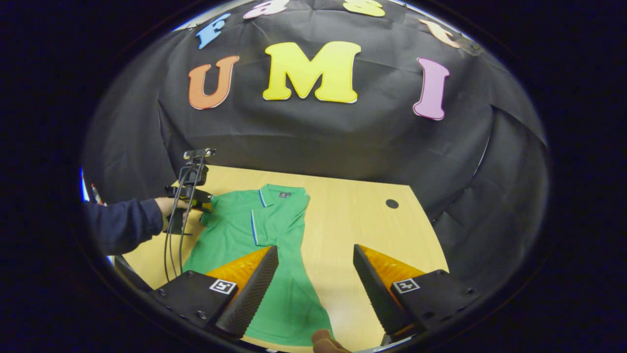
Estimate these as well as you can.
> Is the black cloth wall at x=318, y=142 nearer the camera than the green polo shirt at x=254, y=245 is?
no
> Camera distance of the surface at x=373, y=279?
around 3.3 in
> depth from camera for the surface at x=311, y=273
around 12.4 in
> Give the depth of the surface at x=318, y=111 relative to the camera.
around 20.4 in
